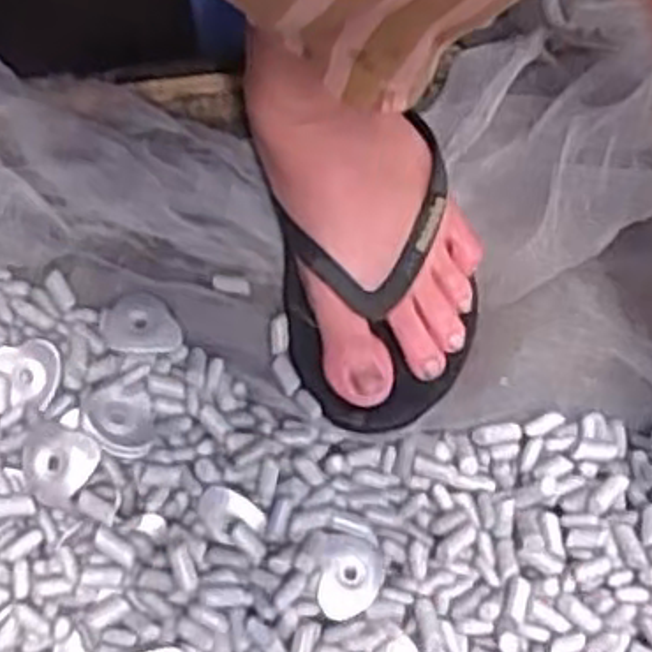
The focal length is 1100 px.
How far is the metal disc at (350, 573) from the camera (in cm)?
49.9
